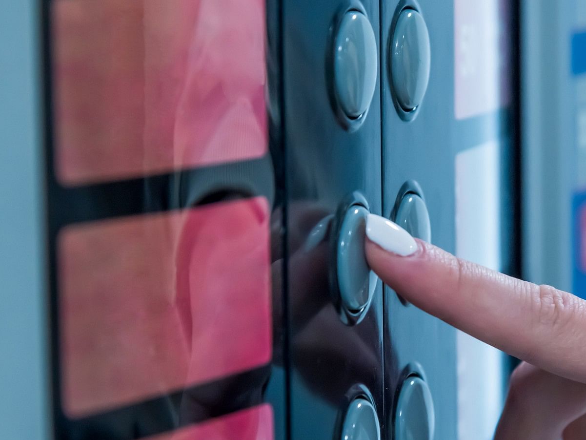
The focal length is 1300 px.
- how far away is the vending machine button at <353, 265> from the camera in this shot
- About 30.6 cm from the camera.
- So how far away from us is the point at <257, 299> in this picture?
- That's 28.5 cm.
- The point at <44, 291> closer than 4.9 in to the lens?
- no
